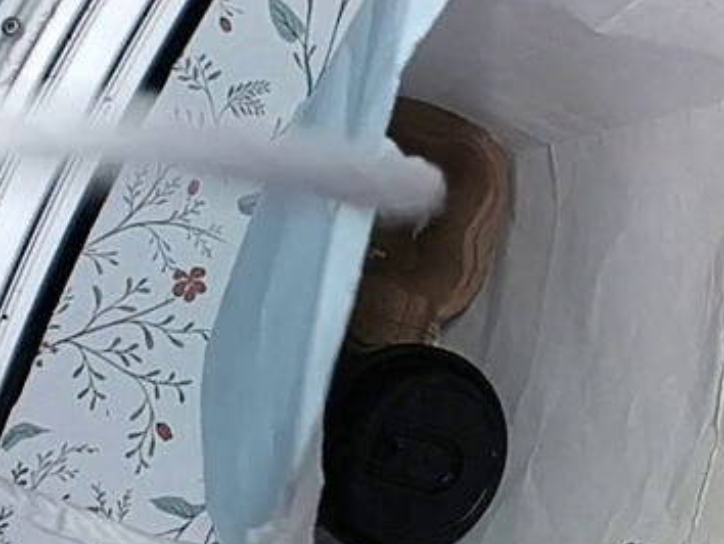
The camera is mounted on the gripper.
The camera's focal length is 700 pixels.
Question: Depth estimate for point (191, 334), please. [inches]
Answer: 13.9

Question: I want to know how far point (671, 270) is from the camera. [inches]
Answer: 8.4

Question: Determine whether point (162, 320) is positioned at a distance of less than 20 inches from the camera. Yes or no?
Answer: Yes

